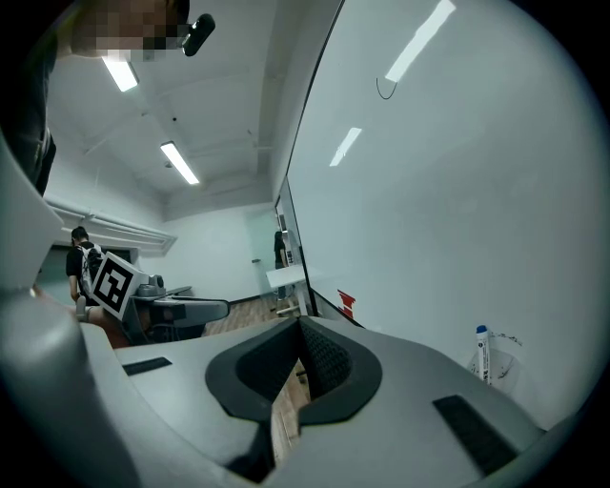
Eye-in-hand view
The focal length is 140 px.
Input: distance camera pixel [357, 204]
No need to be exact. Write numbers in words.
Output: thirty-four centimetres
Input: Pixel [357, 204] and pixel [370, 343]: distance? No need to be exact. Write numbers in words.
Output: thirty-three centimetres
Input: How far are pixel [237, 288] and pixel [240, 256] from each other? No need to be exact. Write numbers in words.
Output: seventy-eight centimetres
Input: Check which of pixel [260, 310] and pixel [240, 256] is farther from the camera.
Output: pixel [240, 256]
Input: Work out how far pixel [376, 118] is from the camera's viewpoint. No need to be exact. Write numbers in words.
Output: twenty-one centimetres
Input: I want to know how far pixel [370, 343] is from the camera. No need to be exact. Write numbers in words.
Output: six centimetres
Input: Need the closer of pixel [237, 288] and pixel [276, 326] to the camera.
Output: pixel [276, 326]
